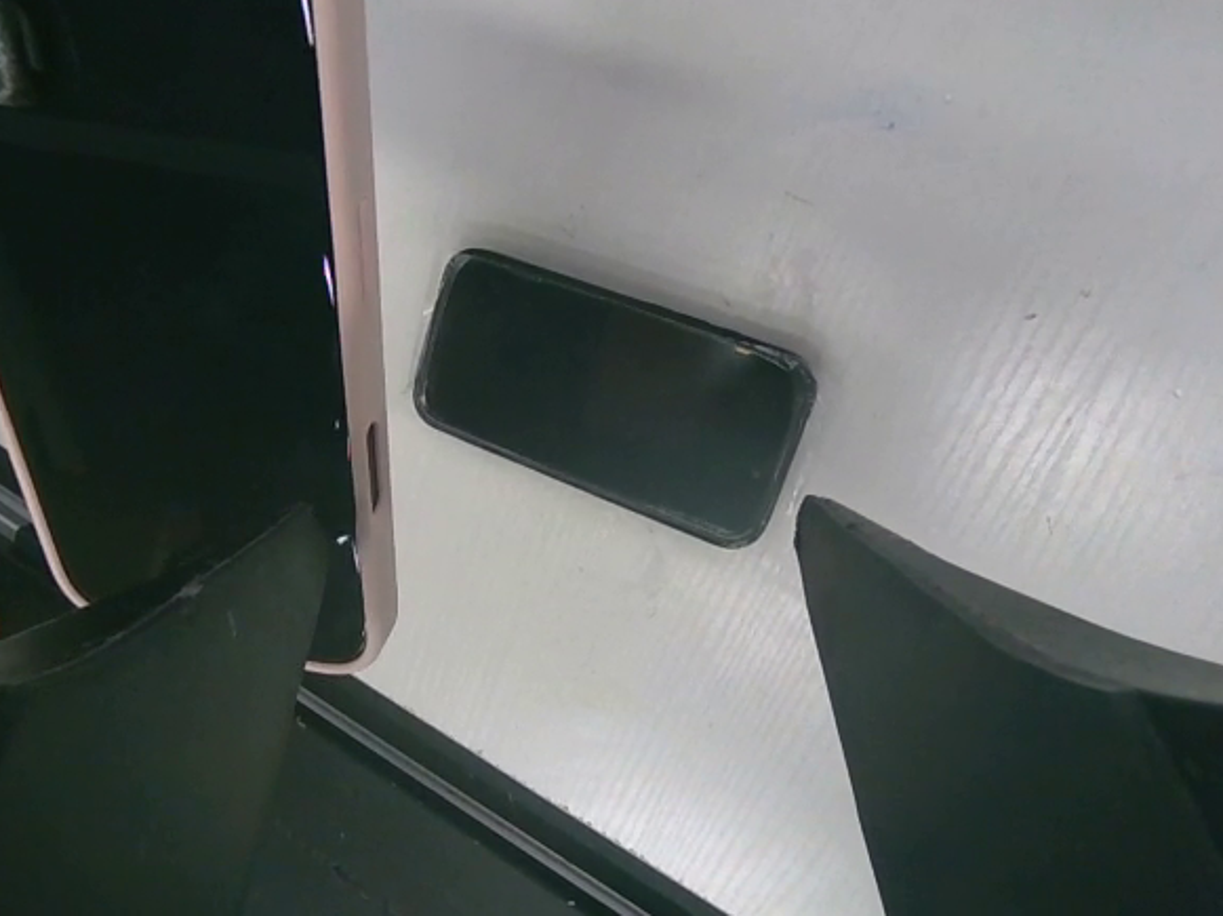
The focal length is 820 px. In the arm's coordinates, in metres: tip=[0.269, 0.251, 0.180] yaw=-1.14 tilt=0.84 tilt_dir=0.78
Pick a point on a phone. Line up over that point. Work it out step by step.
Phone: at (643, 405)
Going straight down, the gripper lands at: (724, 425)
Offset right in the image: about -0.030 m
Offset up in the image: about 0.006 m
Image right, in the arm's axes = (cos(yaw), sin(yaw)) = (cos(-1.14), sin(-1.14)) = (0.418, -0.909)
Image up, in the arm's axes = (-sin(yaw), cos(yaw)) = (0.909, 0.418)
Move = offset right * image right + offset up * image up = -0.030 * (0.418, -0.909) + 0.006 * (0.909, 0.418) = (-0.007, 0.030) m
New position = tip + move = (0.269, 0.251) + (-0.007, 0.030) = (0.262, 0.281) m
Length of the move = sqrt((-0.007)^2 + 0.030^2) = 0.031 m
Lined up before the move (within 0.02 m)? 0.031 >= 0.02, so no
